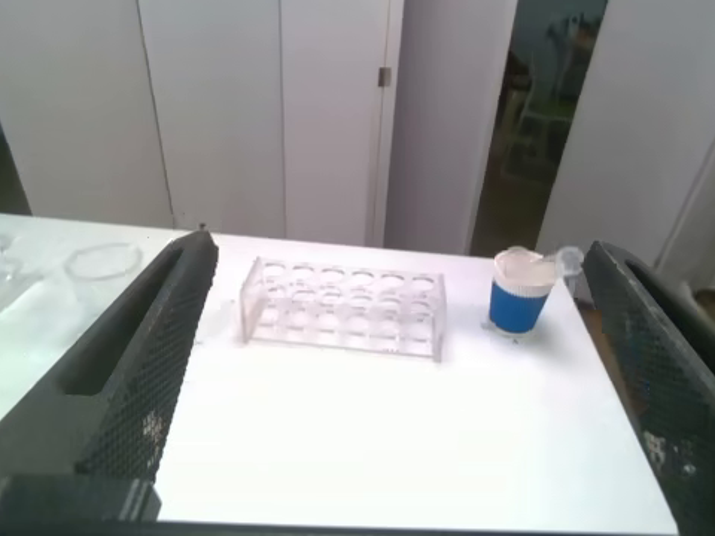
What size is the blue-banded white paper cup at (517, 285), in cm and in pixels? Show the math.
Actual size: about 10.4 cm
Endpoints: (497, 328), (533, 252)
Size in the image = sqrt((533 - 497)^2 + (328 - 252)^2) = 84 px
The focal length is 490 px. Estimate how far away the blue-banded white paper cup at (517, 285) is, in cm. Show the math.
Depth = focal length * actual size / size in the image = 490 * 10.4 / 84 = 60.7 cm
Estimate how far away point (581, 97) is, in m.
1.430
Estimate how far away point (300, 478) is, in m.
0.437
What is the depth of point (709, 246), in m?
1.704
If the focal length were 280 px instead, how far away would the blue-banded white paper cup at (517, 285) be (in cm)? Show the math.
Depth = focal length * actual size / size in the image = 280 * 10.4 / 84 = 34.7 cm
